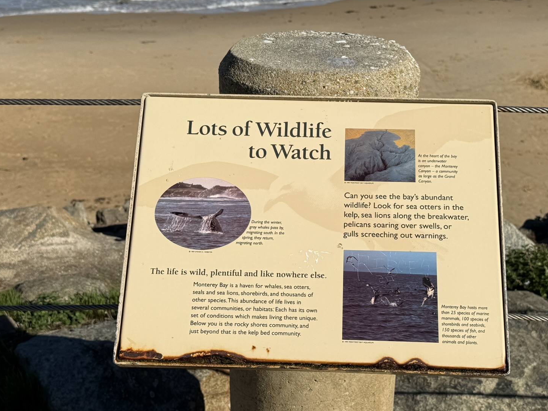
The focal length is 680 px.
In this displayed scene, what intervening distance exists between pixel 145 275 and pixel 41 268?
3.34 m

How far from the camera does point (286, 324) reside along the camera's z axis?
6.46 ft

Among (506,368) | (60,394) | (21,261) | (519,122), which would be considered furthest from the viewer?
(519,122)

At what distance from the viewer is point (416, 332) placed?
1.94m

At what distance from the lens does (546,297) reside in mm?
4264

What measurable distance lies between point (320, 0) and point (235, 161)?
16425 mm

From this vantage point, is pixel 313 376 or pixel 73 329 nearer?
pixel 313 376

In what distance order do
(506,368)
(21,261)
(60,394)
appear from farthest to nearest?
(21,261), (60,394), (506,368)

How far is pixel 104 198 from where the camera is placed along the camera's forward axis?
757 centimetres

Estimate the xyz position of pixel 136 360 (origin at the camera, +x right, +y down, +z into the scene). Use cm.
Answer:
(-40, 45, 200)

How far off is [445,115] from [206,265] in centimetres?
88

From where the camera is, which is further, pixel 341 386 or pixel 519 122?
pixel 519 122

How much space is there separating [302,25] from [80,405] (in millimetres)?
12535

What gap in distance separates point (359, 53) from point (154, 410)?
5.98 feet

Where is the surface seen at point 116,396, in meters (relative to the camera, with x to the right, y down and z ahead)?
(-0.72, 0.87, 3.16)

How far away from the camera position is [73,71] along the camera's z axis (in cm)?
1098

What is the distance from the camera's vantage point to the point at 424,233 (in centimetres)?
201

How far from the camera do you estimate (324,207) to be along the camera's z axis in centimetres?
204

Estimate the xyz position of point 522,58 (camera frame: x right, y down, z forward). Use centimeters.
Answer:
(420, -249, 1133)

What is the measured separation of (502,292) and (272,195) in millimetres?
741

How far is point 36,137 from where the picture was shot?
8894mm

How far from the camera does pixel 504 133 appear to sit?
871 centimetres
